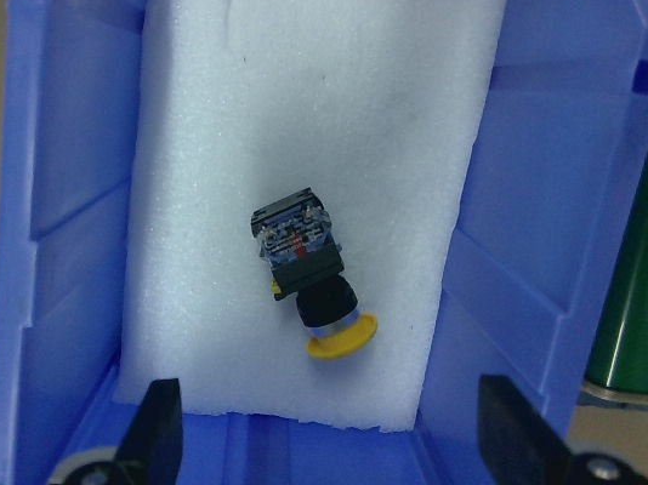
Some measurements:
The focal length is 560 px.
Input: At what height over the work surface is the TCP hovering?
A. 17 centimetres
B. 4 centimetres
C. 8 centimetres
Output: A
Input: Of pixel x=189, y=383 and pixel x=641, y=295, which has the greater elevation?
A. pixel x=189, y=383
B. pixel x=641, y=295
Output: B
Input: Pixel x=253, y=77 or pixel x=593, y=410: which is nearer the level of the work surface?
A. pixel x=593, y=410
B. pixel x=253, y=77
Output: A
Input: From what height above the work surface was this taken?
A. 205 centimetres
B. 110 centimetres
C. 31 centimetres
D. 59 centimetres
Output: C
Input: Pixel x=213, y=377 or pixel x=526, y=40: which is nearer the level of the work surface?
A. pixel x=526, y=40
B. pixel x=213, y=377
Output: B
